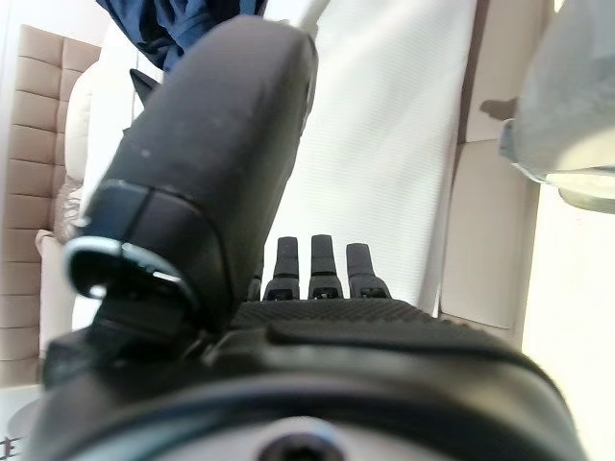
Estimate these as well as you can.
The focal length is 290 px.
| estimated 3D distance, point 354,107 to point 537,254 | 28.9 centimetres |
| point 494,127 distance to camera | 34.8 centimetres |
| measured depth of point 354,107 | 31.6 centimetres |
| sensor-to-point 519,89 distance | 33.9 centimetres |
| point 537,254 depth value | 35.6 centimetres |
| lens-to-point 384,83 distance | 31.4 centimetres |
